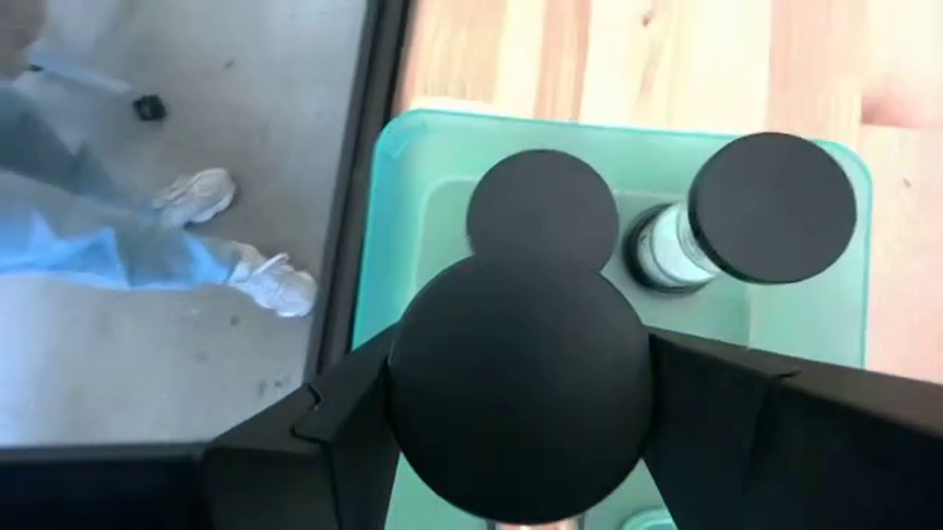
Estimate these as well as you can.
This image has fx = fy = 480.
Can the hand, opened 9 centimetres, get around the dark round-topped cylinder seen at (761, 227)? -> yes
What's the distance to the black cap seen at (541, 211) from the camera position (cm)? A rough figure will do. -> 15 centimetres
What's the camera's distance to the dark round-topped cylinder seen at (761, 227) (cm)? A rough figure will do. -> 14 centimetres
